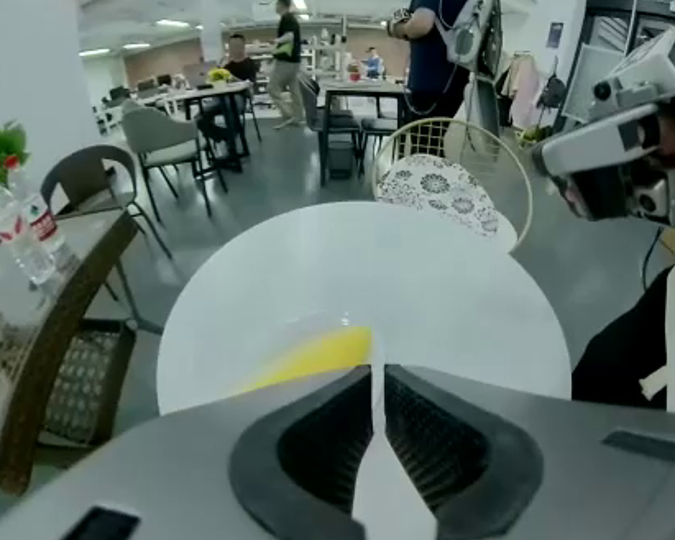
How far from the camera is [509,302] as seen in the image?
0.283 meters

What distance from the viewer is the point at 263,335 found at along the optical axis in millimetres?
285

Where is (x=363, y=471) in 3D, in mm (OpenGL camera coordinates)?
(16, -167, -176)

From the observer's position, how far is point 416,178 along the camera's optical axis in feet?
2.513

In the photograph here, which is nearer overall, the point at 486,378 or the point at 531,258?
the point at 486,378

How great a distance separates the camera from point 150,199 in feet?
5.169

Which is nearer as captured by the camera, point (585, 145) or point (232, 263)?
point (585, 145)

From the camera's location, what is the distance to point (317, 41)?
121.75 inches

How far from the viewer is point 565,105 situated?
243.2 centimetres

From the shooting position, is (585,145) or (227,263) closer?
(585,145)

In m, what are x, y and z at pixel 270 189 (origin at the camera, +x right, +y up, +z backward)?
(-0.568, 0.654, -1.979)

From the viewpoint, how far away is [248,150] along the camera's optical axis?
251.3 centimetres

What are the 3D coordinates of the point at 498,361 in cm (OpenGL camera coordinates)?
(17.3, -10.7, -23.3)

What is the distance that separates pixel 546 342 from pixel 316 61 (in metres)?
4.553

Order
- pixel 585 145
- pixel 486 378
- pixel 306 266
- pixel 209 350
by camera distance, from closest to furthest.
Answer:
1. pixel 585 145
2. pixel 486 378
3. pixel 209 350
4. pixel 306 266

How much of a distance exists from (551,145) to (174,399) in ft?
1.275

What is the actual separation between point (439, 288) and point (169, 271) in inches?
59.58

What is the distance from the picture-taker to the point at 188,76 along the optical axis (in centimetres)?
174.5

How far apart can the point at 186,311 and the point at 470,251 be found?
0.420 meters

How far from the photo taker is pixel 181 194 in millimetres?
1931

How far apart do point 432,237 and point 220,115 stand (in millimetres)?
2691

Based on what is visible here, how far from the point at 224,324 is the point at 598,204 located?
1.318 ft

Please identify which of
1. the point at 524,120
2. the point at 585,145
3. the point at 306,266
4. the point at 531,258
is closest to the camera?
the point at 585,145
